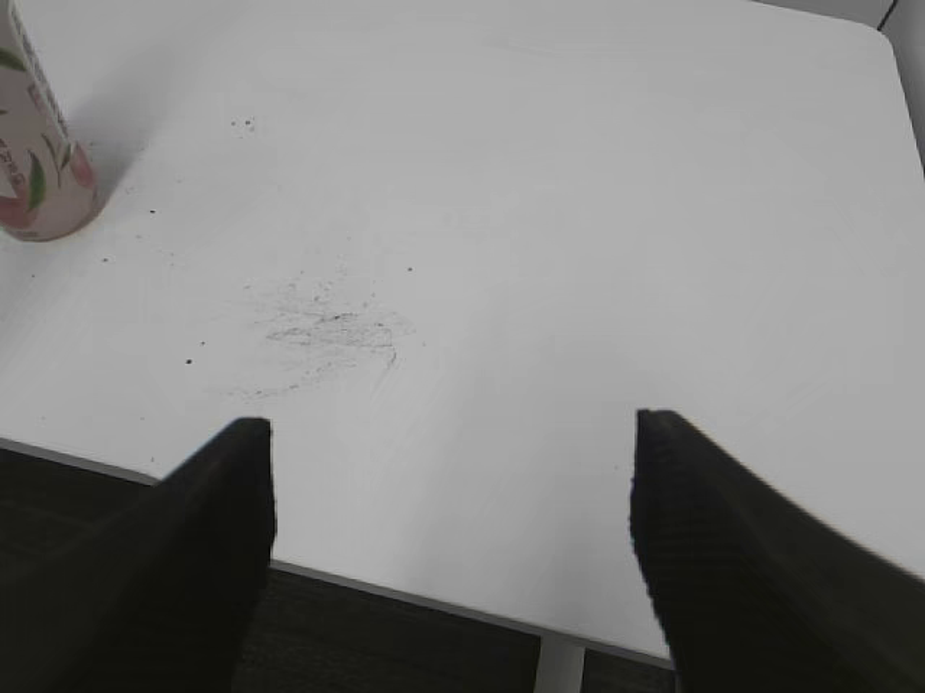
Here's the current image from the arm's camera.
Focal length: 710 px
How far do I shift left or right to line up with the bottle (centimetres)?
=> left 22.6 cm
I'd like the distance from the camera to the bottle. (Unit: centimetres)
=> approximately 40.3 cm
